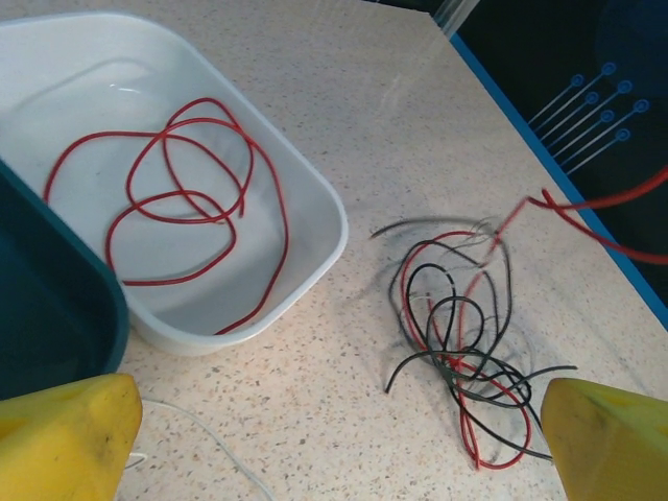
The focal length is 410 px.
Compare the depth of the point at [86, 431] and the point at [593, 37]. Which is farther?
Answer:
the point at [593, 37]
how far away is the point at [616, 67] from the camera in this shot
Measure in m.
Answer:
0.588m
Compute the depth of the point at [192, 308] in camera coordinates. Measure in m.
Answer:
0.274m
Q: distance between the point at [192, 308] and the point at [593, 37], in m?
Answer:
0.685m
I'm trying to figure out if the point at [650, 258] or the point at [462, 364] is closer to the camera. Which?
Answer:
the point at [462, 364]
Calculate the distance from the point at [86, 431] to the point at [650, 258]. Measure in m.
Answer:
0.742m
From this vantage point, how far off is the point at [224, 79], in m?
Answer:
0.306m
Compute the norm of the vector from the point at [462, 364] to the point at [616, 67]. Measure in m.
Answer:
0.529m
